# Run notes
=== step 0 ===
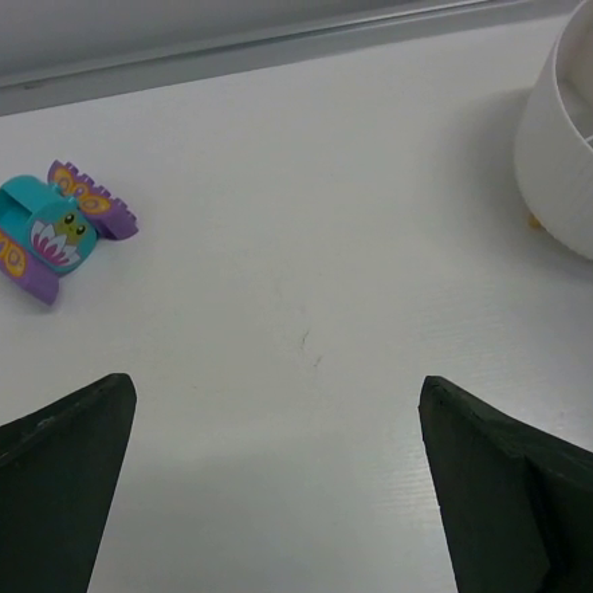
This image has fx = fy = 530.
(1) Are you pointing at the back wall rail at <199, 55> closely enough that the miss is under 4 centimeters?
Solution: No
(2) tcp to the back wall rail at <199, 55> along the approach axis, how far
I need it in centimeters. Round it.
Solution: 36 centimeters
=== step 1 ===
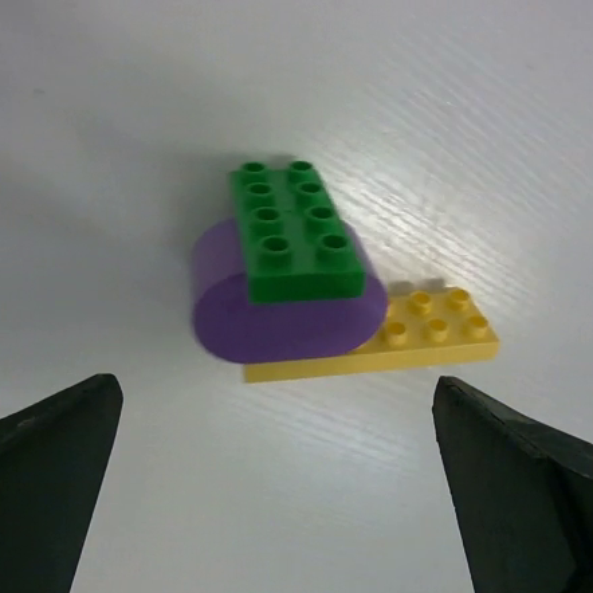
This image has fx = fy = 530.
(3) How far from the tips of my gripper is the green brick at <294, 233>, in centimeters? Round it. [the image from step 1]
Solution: 4 centimeters
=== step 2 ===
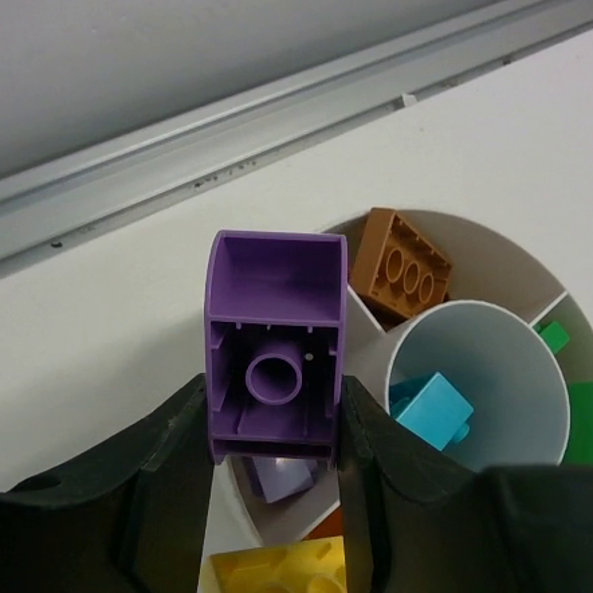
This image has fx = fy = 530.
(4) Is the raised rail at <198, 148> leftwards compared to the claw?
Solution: Yes
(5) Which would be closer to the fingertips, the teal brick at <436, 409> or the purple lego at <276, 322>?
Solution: The purple lego
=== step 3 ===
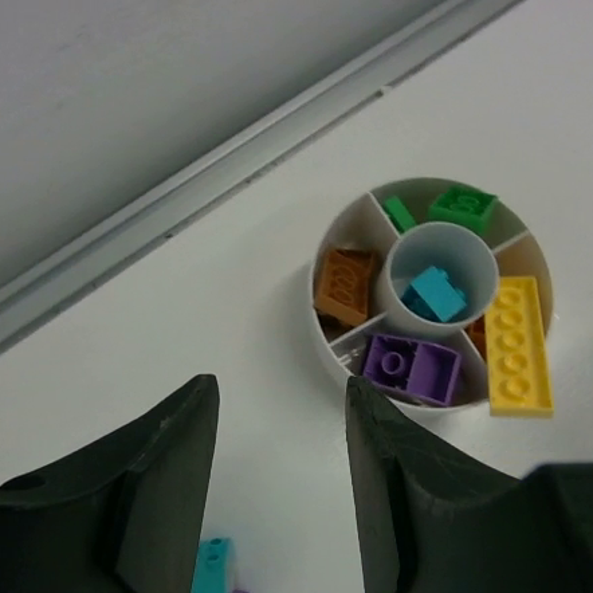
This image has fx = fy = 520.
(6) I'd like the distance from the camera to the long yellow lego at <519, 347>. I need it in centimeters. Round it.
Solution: 29 centimeters
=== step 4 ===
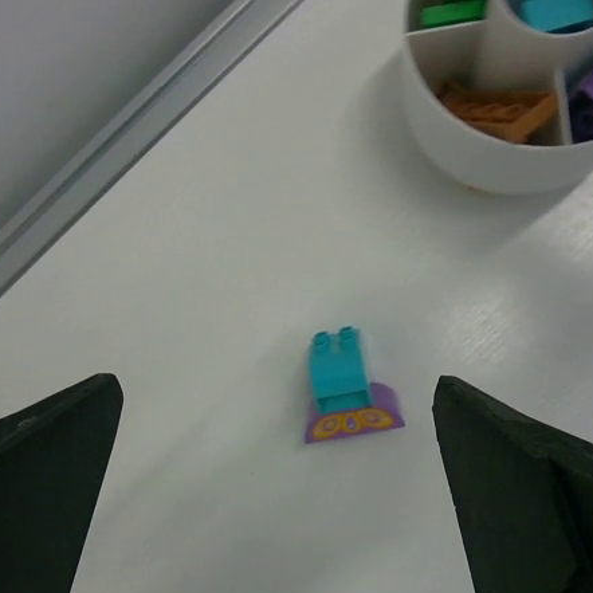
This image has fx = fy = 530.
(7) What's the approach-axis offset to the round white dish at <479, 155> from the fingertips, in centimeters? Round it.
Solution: 17 centimeters
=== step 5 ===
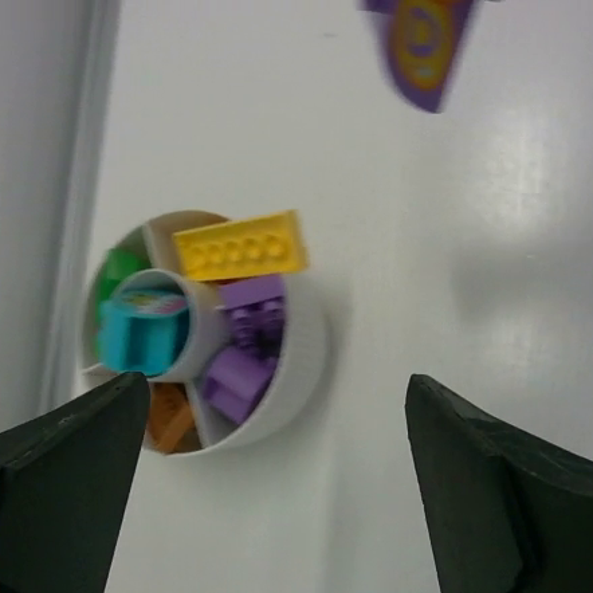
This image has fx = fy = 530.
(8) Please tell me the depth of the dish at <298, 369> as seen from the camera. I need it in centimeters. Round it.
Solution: 30 centimeters
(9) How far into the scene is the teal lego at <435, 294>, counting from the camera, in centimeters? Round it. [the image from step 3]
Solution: 31 centimeters
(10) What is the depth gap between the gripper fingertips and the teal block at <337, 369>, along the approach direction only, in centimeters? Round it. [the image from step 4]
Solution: 9 centimeters
